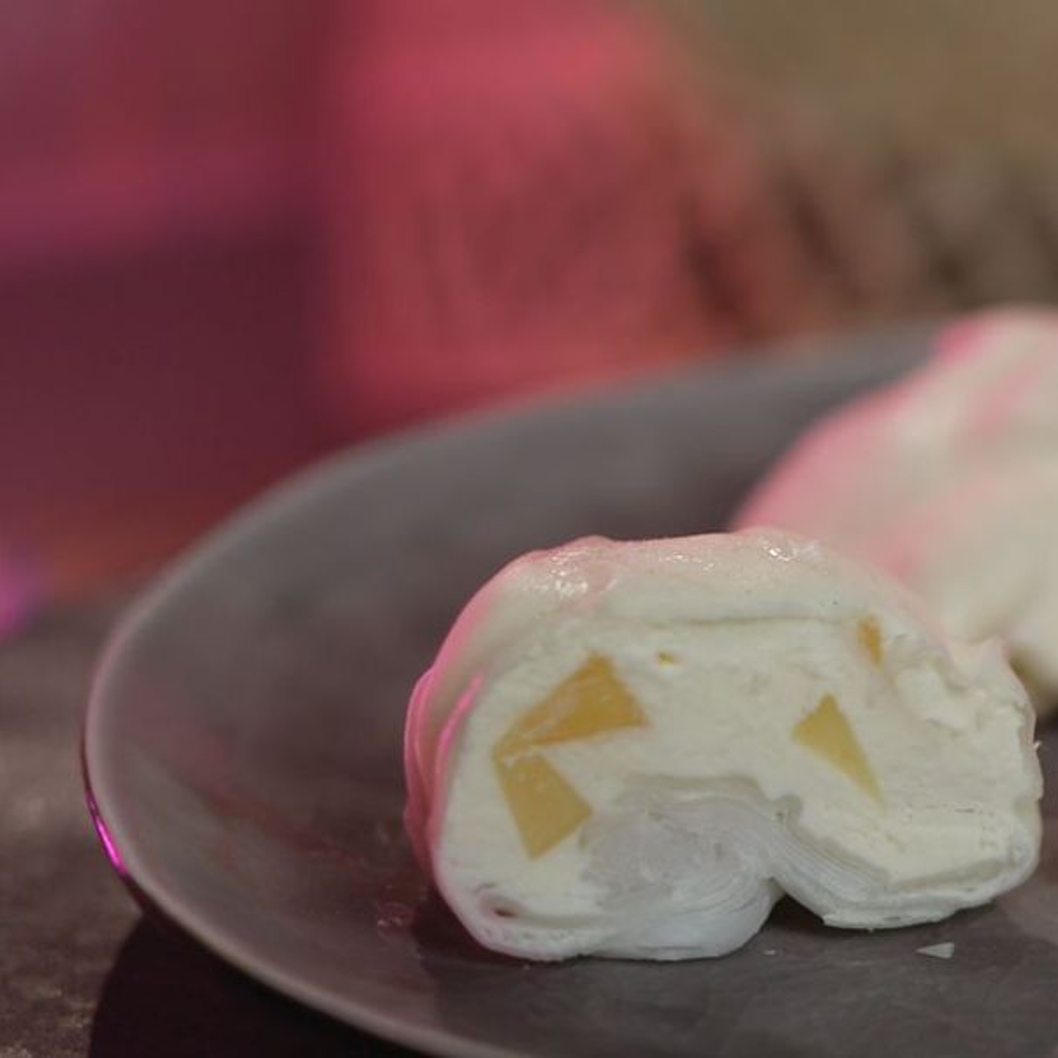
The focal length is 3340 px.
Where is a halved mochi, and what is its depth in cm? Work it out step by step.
Location: (710, 753)
Edges: (405, 753), (1032, 753)
Size in pixels = 1032 - 405 = 627 px
True size ~ 6.2 cm
Depth = focal length * true size / size in pixels = 3340 * 6.2 / 627 = 33.0 cm
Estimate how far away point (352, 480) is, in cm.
43.9
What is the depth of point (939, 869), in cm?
33.6
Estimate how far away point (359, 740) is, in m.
0.39
